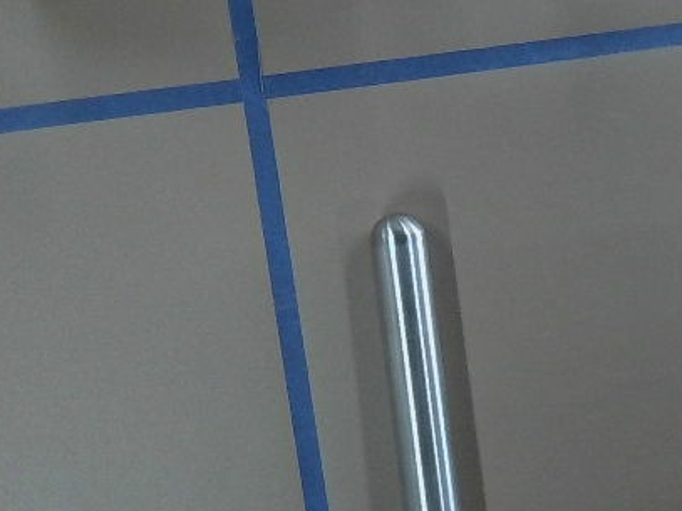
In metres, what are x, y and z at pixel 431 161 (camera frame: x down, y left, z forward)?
(-0.040, -0.039, 0.330)

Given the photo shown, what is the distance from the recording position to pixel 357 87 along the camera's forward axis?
0.326 meters

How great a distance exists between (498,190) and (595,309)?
6.9cm

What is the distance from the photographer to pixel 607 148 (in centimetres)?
33.0

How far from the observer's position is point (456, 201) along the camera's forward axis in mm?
332

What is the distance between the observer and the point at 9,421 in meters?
0.340

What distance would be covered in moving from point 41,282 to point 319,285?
0.373ft

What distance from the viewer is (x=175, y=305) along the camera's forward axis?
1.101ft

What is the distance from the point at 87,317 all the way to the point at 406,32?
0.178m

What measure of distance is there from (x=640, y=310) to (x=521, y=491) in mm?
96

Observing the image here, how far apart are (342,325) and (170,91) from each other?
12.1 cm

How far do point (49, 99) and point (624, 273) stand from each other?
25.3cm

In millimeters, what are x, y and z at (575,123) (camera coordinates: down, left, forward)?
(-57, -101, 328)

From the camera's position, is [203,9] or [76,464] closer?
[203,9]

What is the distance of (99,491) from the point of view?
34.4 cm

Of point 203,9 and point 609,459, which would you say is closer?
point 203,9

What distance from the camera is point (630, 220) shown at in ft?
1.093

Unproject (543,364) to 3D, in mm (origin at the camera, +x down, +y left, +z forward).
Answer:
(48, -89, 340)

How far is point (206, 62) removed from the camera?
1.063 feet

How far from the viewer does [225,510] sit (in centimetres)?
34.6

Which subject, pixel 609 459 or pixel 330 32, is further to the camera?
pixel 609 459
